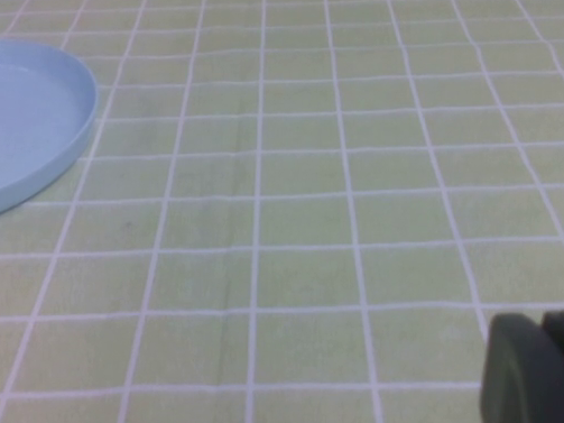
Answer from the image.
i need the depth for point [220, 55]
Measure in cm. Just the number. 45.9
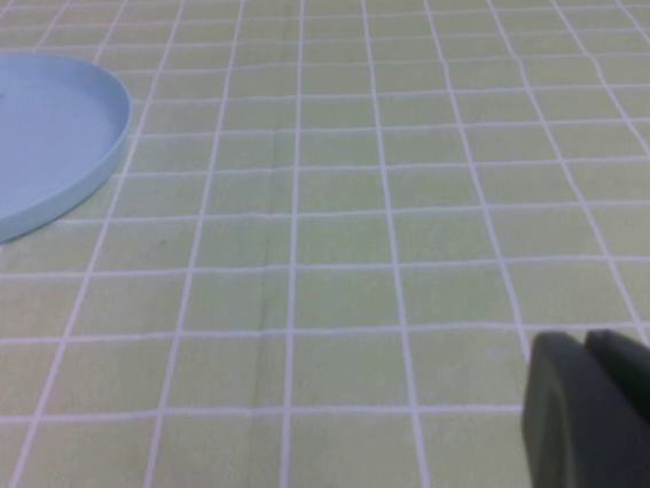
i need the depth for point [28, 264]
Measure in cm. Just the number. 31.8
